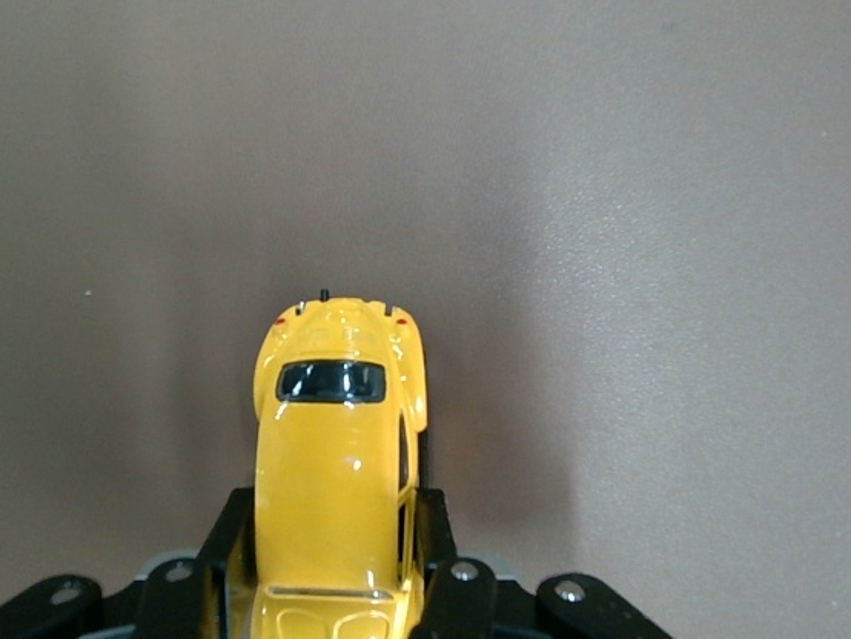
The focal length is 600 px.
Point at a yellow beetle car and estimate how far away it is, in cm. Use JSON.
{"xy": [340, 384], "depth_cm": 13.7}
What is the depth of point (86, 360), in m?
0.19
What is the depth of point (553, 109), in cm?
16.5
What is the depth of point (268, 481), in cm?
13.5
